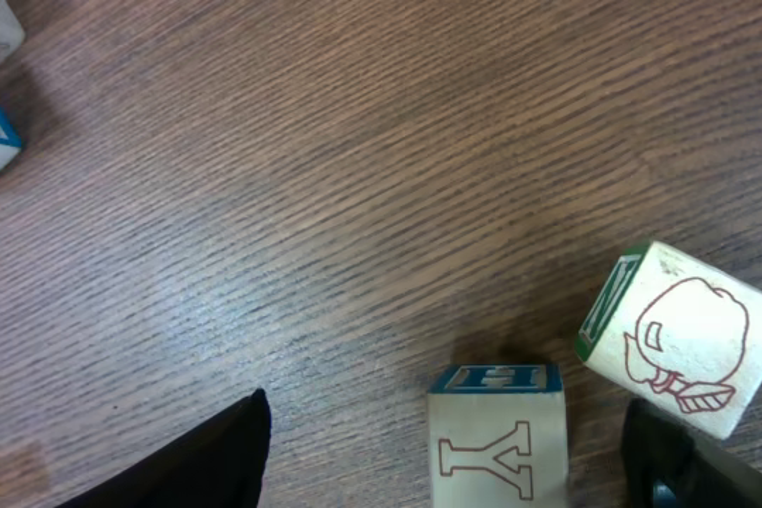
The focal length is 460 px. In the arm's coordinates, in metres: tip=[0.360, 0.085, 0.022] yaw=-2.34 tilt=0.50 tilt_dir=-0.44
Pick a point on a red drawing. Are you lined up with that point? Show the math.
Red drawing: at (686, 339)
Going straight down, the gripper lands at: (446, 417)
Offset right in the image: about 0.048 m
Offset up in the image: about 0.018 m
Image right, in the arm's axes = (cos(yaw), sin(yaw)) = (cos(-2.34), sin(-2.34)) = (-0.696, -0.718)
Image up, in the arm's axes = (-sin(yaw), cos(yaw)) = (0.718, -0.696)
Move = offset right * image right + offset up * image up = 0.048 * (-0.696, -0.718) + 0.018 * (0.718, -0.696) = (-0.020, -0.047) m
Goal = tip + move = (0.360, 0.085) + (-0.020, -0.047) = (0.340, 0.038) m
Distance to move = sqrt((-0.020)^2 + (-0.047)^2) = 0.051 m
Lined up (within 0.02 m)? 0.051 >= 0.02, so no
